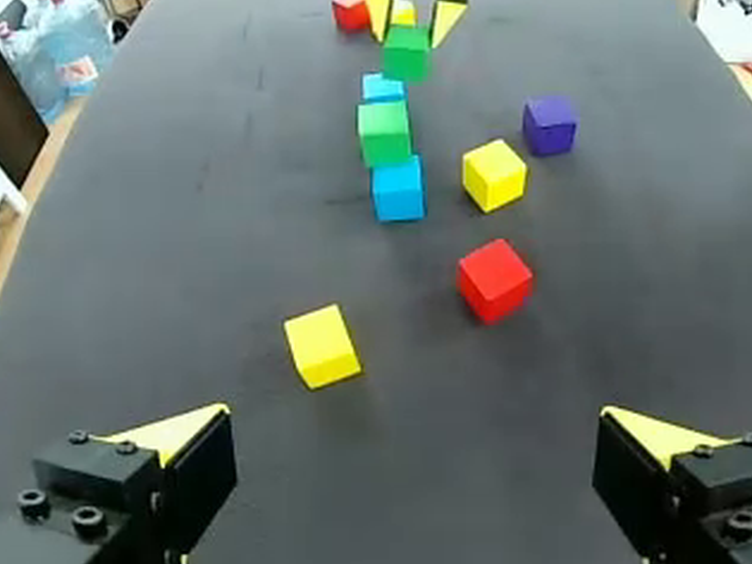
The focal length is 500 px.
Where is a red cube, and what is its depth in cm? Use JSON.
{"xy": [492, 273], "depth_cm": 27.0}
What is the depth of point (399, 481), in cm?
23.4
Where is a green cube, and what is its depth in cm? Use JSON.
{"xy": [380, 123], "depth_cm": 30.5}
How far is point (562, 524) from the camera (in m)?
0.213
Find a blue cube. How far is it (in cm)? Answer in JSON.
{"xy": [397, 182], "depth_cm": 31.2}
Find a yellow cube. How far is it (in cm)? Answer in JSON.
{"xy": [318, 338], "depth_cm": 25.4}
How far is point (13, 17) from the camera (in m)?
1.561
